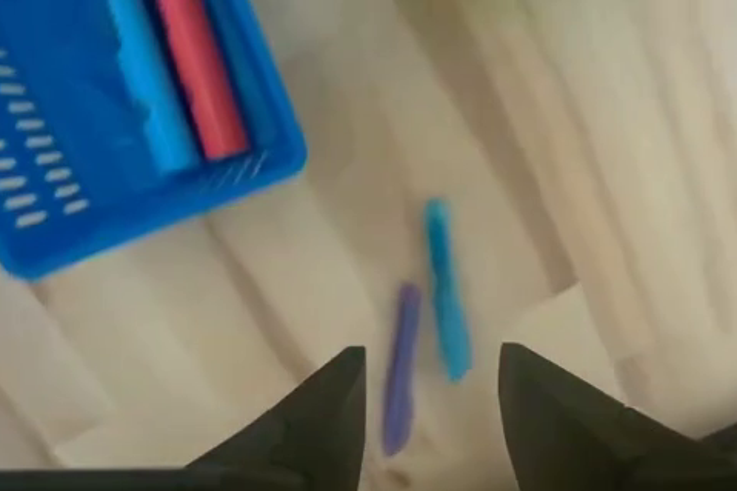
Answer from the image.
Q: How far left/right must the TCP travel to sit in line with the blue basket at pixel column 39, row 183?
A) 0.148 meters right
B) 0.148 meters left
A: B
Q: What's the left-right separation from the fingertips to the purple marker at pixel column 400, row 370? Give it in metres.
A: 0.004 meters left
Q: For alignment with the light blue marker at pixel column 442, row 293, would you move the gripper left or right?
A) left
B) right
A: B
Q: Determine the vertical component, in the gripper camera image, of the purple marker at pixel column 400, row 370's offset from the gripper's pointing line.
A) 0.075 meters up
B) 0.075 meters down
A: B
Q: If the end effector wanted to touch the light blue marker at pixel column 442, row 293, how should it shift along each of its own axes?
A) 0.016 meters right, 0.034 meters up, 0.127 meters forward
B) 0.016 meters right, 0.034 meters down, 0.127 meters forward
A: B
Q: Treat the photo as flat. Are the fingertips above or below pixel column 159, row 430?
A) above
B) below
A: A
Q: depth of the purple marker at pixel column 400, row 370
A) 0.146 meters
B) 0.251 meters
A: B
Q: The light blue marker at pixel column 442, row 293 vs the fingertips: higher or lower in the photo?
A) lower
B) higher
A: B
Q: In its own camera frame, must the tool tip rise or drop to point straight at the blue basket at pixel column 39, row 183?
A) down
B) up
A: B
